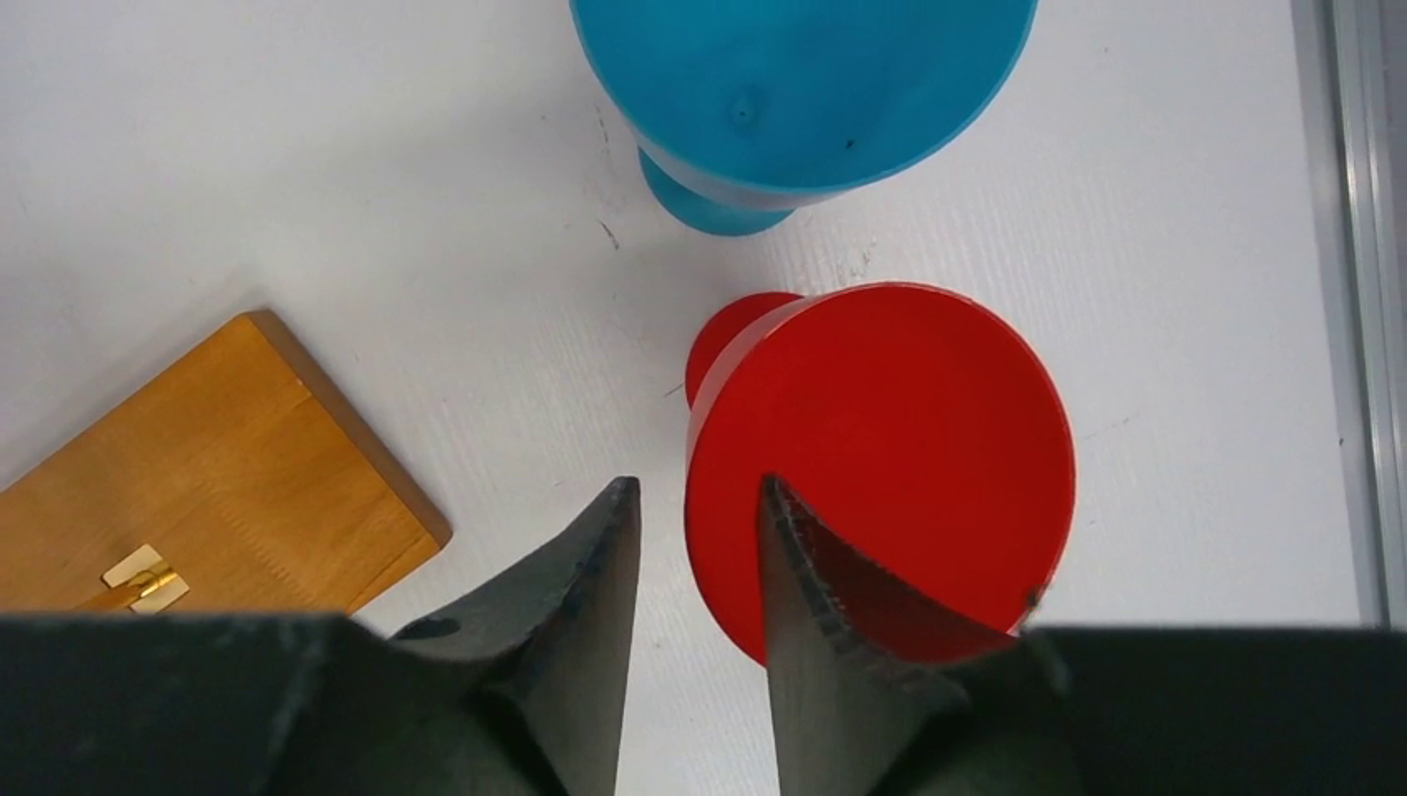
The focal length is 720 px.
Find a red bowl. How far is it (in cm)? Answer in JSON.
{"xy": [871, 393], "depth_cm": 14.4}
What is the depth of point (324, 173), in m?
0.286
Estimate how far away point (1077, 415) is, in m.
0.320
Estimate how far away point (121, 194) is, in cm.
28.3
